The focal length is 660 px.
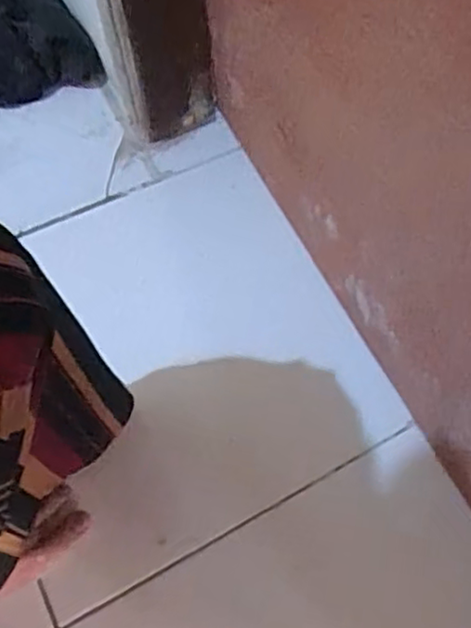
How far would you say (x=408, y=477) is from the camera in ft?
2.070

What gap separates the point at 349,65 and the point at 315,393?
31.6cm

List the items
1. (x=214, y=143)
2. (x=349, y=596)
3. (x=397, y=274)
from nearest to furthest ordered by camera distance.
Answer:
(x=397, y=274) < (x=349, y=596) < (x=214, y=143)

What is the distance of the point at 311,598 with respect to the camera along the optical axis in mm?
648

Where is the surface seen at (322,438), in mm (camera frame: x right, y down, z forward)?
(87, 121, 646)

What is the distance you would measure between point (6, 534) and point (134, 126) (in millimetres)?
502

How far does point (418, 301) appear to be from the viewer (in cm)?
55.0

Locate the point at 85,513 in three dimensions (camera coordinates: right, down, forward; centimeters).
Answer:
(-13.2, 17.8, 61.7)

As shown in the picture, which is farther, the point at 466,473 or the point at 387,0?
the point at 466,473

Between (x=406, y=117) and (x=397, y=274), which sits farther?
(x=397, y=274)

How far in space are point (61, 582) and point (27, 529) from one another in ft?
0.187

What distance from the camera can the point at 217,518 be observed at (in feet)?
2.059

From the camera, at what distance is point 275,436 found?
2.155 ft

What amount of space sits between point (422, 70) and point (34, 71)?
0.635 m

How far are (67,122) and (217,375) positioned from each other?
40.1cm

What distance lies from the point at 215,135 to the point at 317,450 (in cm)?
43.0

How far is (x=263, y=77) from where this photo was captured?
689 mm

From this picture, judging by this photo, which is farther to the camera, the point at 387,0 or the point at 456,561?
the point at 456,561

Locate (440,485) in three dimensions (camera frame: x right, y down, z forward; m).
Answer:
(0.196, 0.163, 0.615)

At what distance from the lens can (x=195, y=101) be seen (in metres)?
0.815

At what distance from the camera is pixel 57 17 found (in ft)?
2.920

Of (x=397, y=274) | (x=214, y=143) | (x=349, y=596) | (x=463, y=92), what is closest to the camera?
(x=463, y=92)

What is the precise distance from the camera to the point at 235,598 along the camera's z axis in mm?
670
